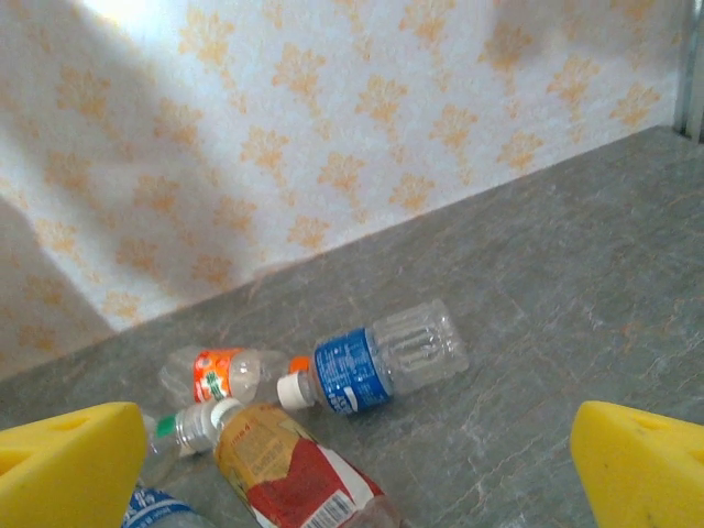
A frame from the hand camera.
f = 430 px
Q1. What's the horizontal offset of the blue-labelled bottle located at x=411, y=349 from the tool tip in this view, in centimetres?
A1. right by 4.3 cm

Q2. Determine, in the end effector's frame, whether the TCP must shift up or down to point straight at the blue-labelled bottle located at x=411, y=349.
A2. down

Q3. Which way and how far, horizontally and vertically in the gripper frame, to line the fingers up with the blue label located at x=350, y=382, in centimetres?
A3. left by 0.5 cm, then down by 16.3 cm

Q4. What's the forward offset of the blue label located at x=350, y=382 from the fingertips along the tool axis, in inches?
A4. around 7.7 in

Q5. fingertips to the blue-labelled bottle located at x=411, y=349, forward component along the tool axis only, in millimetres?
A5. around 205 mm

